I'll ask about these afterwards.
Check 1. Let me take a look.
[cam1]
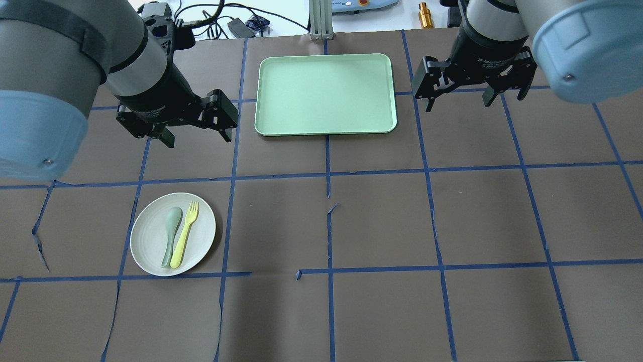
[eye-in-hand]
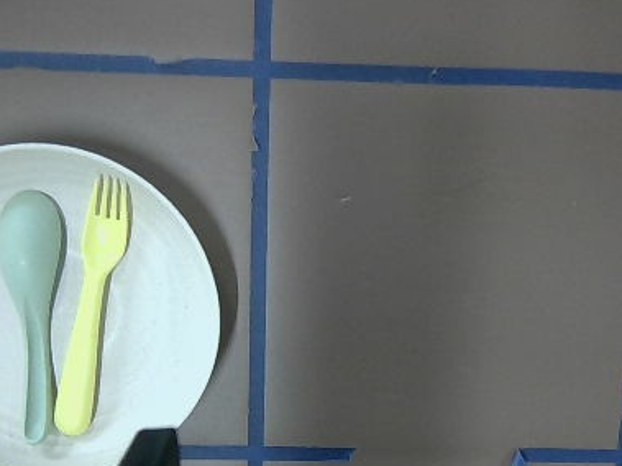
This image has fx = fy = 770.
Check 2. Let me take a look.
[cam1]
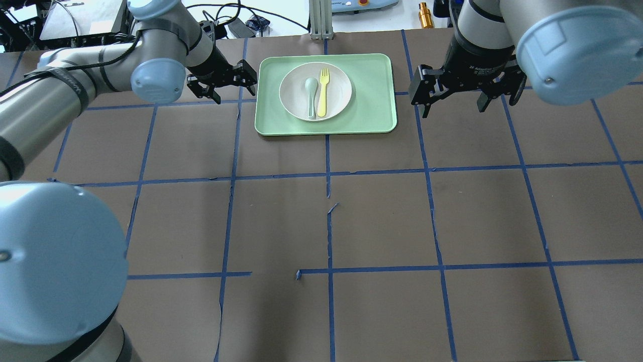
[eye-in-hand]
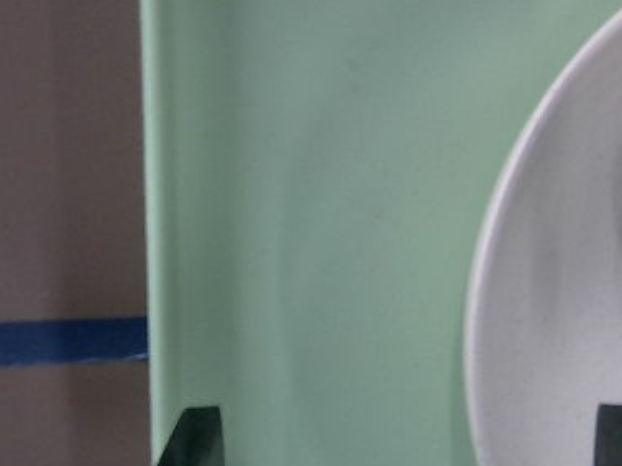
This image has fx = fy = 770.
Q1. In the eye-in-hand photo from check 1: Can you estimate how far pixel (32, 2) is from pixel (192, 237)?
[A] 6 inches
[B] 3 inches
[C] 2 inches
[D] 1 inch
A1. A

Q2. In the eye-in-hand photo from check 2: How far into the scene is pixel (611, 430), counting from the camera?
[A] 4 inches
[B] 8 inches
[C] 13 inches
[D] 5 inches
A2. D

